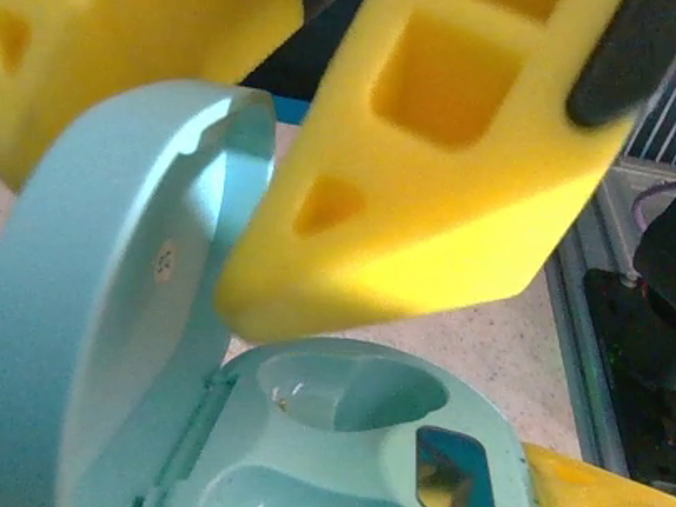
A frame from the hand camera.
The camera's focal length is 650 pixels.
Query: Please report the distance between the lens and point (307, 451). Use centimetres. Just the number.
Result: 6.9
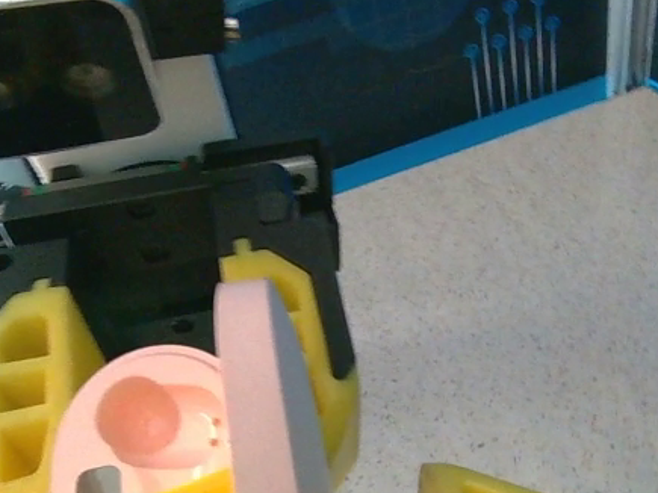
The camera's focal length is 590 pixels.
Query: Please report the distance between the lens and point (41, 130). Use centimetres. Just the number.
Result: 11.3
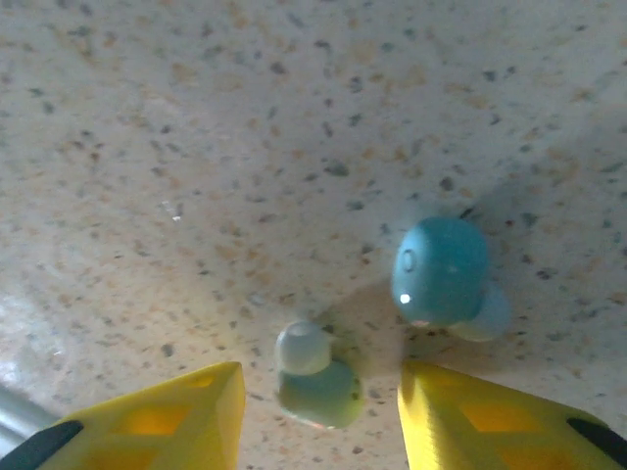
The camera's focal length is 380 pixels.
Query: Please report the distance between the lens and the light teal earbud at (314, 383). Use centimetres. Just the number.
Result: 9.1
